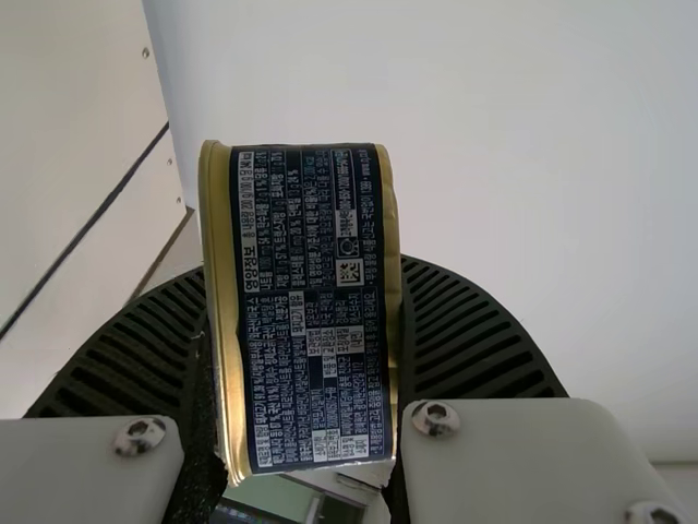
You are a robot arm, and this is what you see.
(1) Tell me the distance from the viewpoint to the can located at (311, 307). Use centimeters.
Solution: The can located at (311, 307) has a depth from the camera of 10.3 centimeters.
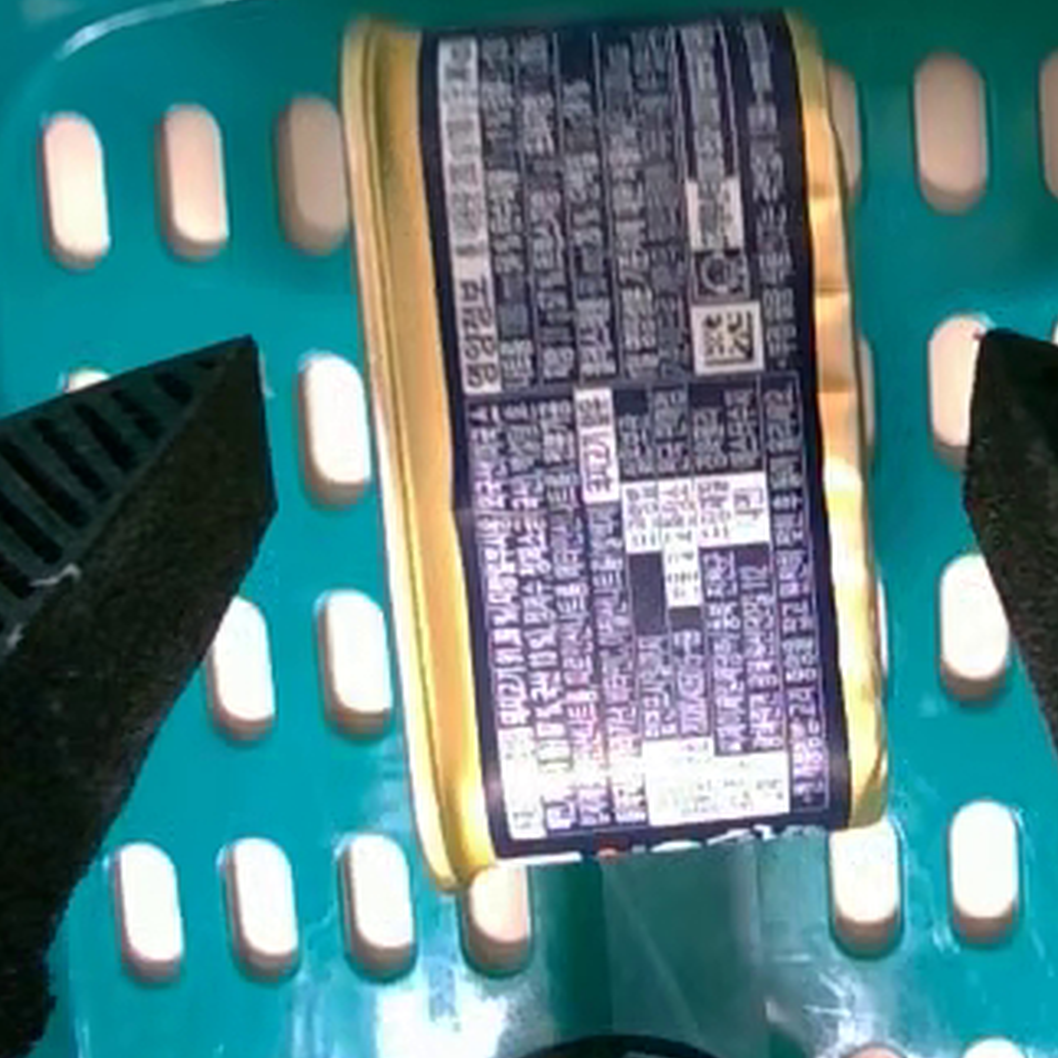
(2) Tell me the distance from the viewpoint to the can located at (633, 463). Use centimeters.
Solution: The can located at (633, 463) has a depth from the camera of 14.1 centimeters.
